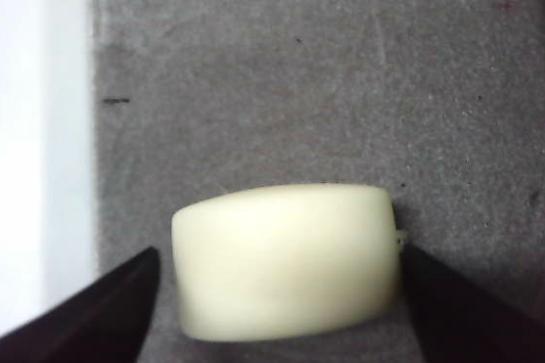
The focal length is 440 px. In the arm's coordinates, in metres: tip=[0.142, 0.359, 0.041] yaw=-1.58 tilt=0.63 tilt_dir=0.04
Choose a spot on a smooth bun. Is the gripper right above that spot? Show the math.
Smooth bun: at (284, 259)
Where the gripper would land: (283, 260)
Error right in the picture ≈ 0.001 m
Error up in the picture ≈ -0.001 m
Picture right, in the arm's axes = (cos(yaw), sin(yaw)) = (cos(-1.58), sin(-1.58)) = (-0.009, -1.000)
Picture up, in the arm's axes = (-sin(yaw), cos(yaw)) = (1.000, -0.009)
Move = error right × picture right + error up × picture up = 0.001 × (-0.009, -1.000) + (-0.001) × (1.000, -0.009) = (-0.001, -0.001) m
Target = tip + move = (0.142, 0.359) + (-0.001, -0.001) = (0.141, 0.358) m
Distance to move = √((-0.001)² + (-0.001)²) = 0.001 m
Lined up (within 0.02 m)? 0.001 < 0.02, so yes
